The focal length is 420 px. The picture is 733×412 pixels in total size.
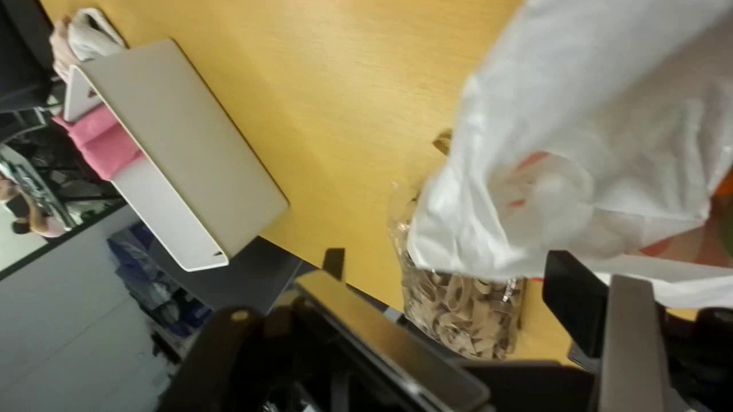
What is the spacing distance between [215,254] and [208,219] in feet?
0.44

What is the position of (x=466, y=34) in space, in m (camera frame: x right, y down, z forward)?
(0.095, -0.168, 0.407)

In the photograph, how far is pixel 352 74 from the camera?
53.2 cm

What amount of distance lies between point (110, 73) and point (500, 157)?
26.50 inches

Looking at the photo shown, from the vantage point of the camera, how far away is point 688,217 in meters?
0.20

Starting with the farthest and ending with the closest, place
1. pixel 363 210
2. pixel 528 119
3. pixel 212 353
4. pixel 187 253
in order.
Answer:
pixel 187 253 > pixel 363 210 > pixel 528 119 > pixel 212 353

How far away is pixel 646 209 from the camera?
0.20 meters

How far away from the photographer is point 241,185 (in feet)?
2.50

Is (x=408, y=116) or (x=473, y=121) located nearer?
(x=473, y=121)

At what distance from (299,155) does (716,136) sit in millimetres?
595

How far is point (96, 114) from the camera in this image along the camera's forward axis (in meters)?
0.81

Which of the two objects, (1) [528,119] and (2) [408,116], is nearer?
(1) [528,119]

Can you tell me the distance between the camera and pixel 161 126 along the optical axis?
68.1 centimetres

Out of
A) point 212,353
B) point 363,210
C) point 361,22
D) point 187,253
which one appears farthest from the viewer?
point 187,253

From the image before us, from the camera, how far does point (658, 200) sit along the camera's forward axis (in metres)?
0.20

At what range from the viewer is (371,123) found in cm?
56.1

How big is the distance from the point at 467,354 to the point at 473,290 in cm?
13.1

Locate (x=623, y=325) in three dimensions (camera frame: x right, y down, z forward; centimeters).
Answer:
(6.2, 2.9, 10.2)

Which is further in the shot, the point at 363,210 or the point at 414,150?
the point at 363,210

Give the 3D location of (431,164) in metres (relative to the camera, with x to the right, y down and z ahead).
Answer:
(0.081, -0.055, 0.538)

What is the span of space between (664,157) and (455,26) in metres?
0.27

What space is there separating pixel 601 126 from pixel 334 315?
0.15 meters

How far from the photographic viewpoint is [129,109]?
0.65m
